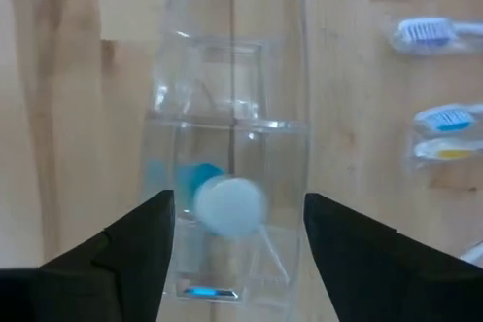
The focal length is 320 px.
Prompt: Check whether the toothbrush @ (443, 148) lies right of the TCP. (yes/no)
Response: yes

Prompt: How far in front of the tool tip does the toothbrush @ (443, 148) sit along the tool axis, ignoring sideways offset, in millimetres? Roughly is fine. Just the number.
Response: 86

